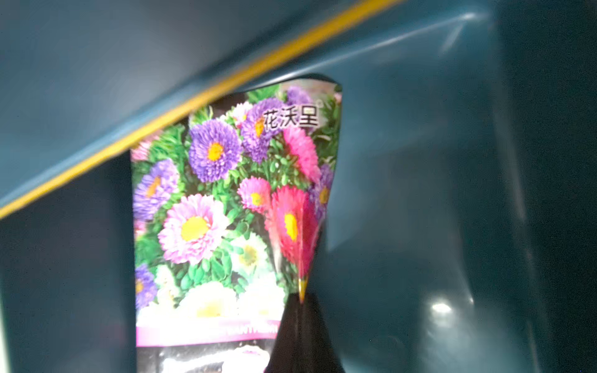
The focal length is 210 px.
In this image, the flat pink-and-purple flower-printed seed packet at pixel (226,210) is behind the spot at (388,176) by roughly 0.022 meters.
Weighing the spot at (225,191) against the spot at (369,100) for camera distance, the nearer is the spot at (369,100).
The camera's distance to the spot at (191,231) is greater than its distance to the spot at (375,90) by 0.029 meters.
From the lens, the spot at (262,118) is about 0.112 meters away.
The depth of the spot at (230,147) is 0.117 meters.
